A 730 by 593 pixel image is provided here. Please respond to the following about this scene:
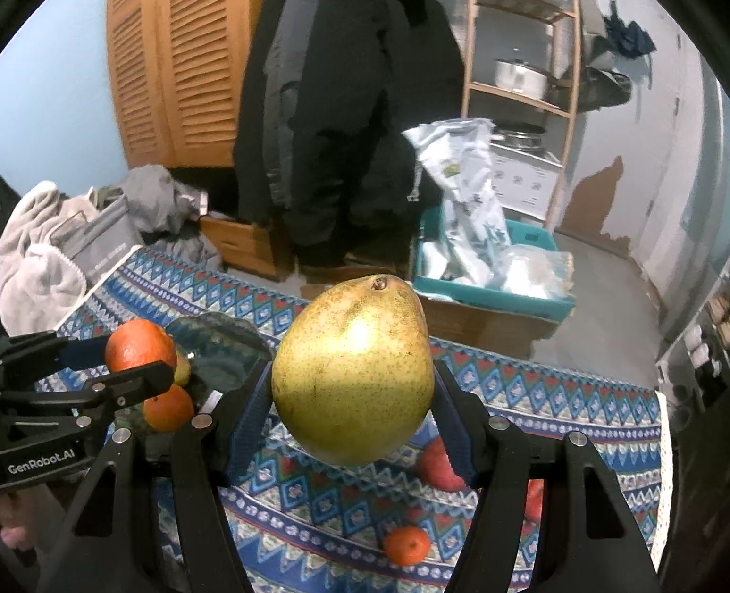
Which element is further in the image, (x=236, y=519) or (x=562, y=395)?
(x=562, y=395)

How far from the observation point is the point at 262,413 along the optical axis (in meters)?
0.093

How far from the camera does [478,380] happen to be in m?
0.348

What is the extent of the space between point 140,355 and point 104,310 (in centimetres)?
47.8

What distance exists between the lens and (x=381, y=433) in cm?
8.6

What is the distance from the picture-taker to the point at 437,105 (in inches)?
20.86

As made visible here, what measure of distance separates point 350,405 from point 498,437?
0.045m

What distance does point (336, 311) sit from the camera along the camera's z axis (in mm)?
92

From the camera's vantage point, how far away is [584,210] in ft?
4.112

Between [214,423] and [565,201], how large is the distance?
1767 mm

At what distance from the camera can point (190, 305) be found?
1.423ft

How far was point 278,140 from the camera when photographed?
0.537 meters

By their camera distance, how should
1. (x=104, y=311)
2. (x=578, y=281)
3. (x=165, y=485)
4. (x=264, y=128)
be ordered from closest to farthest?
(x=165, y=485), (x=104, y=311), (x=264, y=128), (x=578, y=281)

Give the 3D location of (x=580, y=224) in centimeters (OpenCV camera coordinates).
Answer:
(126.0, -40.6, 131.8)

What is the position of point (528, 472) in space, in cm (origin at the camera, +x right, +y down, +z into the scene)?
(4.1, 4.3, 5.4)

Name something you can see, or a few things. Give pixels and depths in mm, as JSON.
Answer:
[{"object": "pear", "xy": [353, 373], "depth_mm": 84}]

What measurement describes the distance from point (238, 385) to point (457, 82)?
31.36 inches

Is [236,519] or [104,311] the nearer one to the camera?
[236,519]
